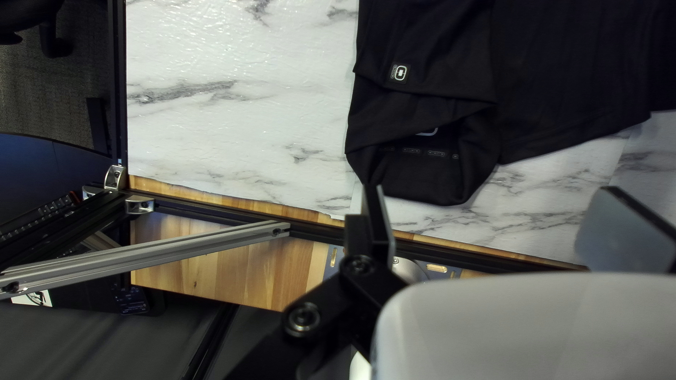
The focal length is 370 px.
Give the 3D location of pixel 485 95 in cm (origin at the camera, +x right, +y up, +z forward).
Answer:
(17.4, 10.6, 40.9)

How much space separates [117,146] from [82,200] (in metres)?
0.09

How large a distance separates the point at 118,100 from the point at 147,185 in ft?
0.38

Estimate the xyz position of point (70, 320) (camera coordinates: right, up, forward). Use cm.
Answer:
(-62.0, -31.0, 89.6)

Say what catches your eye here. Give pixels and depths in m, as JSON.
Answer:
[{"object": "wooden strip", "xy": [219, 274], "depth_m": 0.554}]

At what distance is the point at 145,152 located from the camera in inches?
19.48

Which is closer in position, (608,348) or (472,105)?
(608,348)

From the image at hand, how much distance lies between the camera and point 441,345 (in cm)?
6.7

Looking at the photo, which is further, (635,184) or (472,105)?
(635,184)

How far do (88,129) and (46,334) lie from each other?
2.566 feet

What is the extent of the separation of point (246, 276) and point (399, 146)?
0.29 metres

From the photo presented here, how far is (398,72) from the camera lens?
0.42 m

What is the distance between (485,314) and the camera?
0.234 ft

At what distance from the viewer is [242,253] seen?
21.22 inches

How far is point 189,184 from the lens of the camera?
1.654 ft

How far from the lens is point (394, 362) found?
6.6 centimetres

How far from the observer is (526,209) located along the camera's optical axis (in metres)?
0.48

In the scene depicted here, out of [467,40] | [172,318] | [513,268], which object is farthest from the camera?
[172,318]
